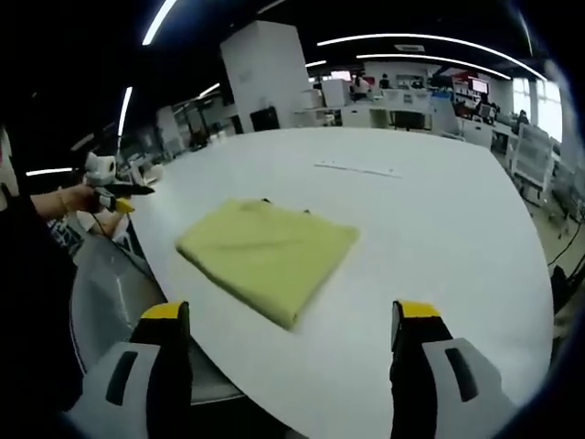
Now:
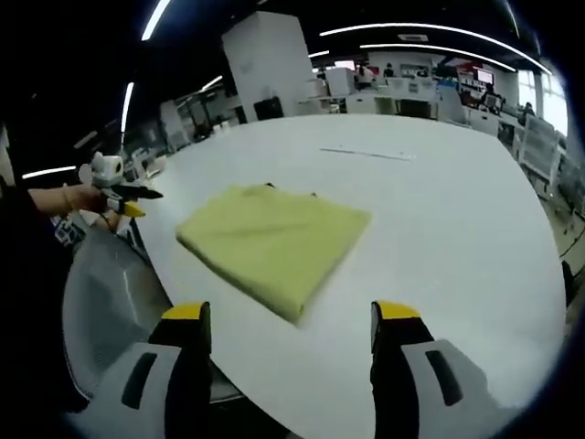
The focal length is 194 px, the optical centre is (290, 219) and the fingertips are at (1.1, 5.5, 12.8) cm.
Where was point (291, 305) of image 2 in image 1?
[285, 314]
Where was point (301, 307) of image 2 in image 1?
[294, 316]
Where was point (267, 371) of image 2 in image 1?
[264, 372]
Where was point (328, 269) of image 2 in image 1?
[319, 281]
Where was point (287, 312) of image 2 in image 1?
[282, 320]
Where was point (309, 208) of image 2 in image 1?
[302, 225]
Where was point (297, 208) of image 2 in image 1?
[291, 224]
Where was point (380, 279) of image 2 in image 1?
[369, 290]
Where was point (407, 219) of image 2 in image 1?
[394, 235]
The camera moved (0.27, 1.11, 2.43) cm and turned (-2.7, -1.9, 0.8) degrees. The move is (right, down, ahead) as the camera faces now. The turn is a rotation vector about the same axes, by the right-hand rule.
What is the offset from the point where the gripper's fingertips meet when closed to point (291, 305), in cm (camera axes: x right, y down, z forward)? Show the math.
In image 1: (285, 314)
Lens distortion: small
With the camera's turn undone = (285, 314) rotated by (2.7, 1.9, -0.8) degrees = (293, 303)
Shift in x = 293 - 291 = 2 px, too small to triangulate
Depth ~ 21.4 cm
Right of the camera ~ 0.1 cm
Down from the camera ~ 10.3 cm
From the fingertips = (right, down, depth) - fingertips = (0.1, 10.3, 21.4) - (1.1, 5.5, 12.8) = (-1.0, 4.8, 8.6) cm
Is that point where the fingertips would close? no
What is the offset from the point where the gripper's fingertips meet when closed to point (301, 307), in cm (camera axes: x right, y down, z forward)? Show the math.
In image 1: (294, 316)
Lens distortion: small
With the camera's turn undone = (294, 316) rotated by (2.7, 1.9, -0.8) degrees = (302, 305)
Shift in y = 305 - 307 = -2 px, too small to triangulate
Depth ~ 20.8 cm
Right of the camera ~ 1.3 cm
Down from the camera ~ 10.3 cm
From the fingertips = (right, down, depth) - fingertips = (1.3, 10.3, 20.8) - (1.1, 5.5, 12.8) = (0.2, 4.8, 8.0) cm
Is that point where the fingertips would close? no
